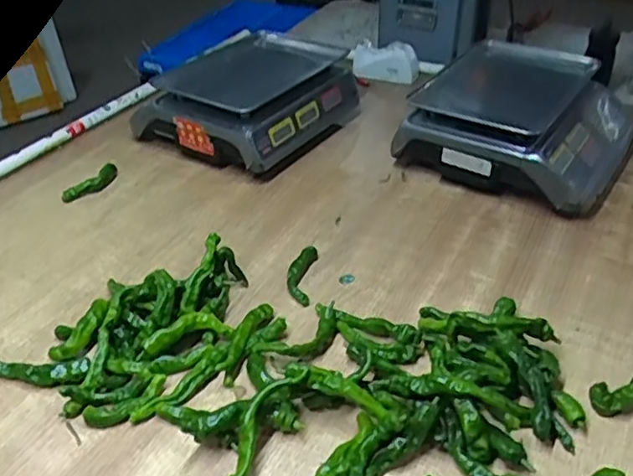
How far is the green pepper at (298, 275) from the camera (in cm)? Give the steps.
Endpoints: (311, 245), (300, 304)
Physical size: about 8.4 cm
Apparent size = sqrt((311 - 300)^2 + (304 - 245)^2) = 60 px
Focal length: about 630 px
Distance from the camera = focal length * physical size / apparent size = 630 * 8.4 / 60 = 88.2 cm
